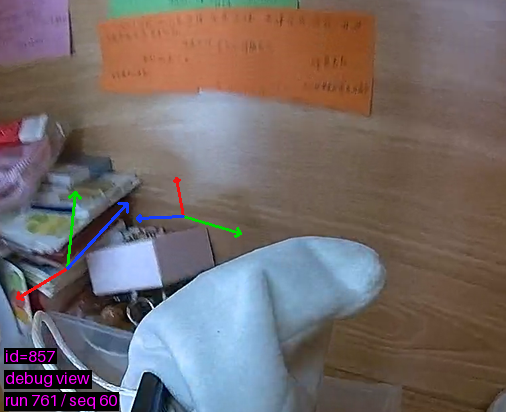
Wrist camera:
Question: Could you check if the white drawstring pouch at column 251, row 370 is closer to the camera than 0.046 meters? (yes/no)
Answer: no

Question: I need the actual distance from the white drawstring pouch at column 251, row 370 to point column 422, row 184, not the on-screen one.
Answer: 0.216 meters

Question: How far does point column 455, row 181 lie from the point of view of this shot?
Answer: 0.244 meters

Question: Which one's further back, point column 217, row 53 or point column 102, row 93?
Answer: point column 102, row 93

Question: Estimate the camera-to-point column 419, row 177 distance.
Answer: 0.253 meters

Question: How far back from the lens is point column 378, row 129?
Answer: 0.253 meters

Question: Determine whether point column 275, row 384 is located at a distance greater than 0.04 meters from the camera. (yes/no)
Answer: yes

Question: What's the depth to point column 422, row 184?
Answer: 0.254 meters

